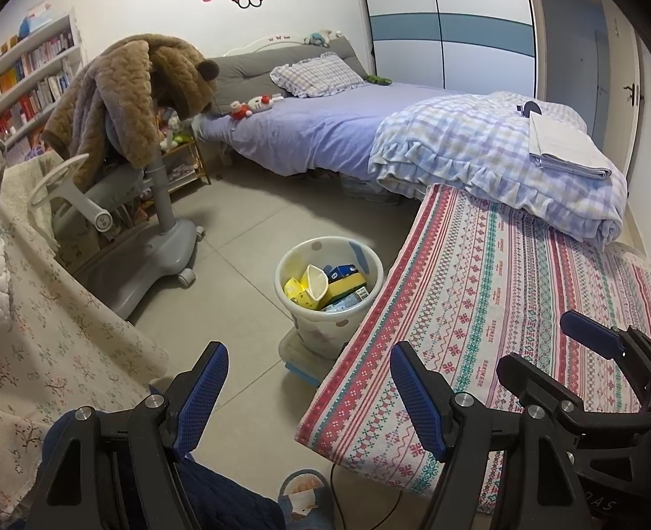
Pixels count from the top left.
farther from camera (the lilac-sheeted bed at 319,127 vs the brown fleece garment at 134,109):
lilac-sheeted bed
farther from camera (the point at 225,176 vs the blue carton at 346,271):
point at 225,176
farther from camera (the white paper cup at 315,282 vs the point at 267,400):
point at 267,400
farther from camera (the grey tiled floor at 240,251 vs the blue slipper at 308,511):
grey tiled floor
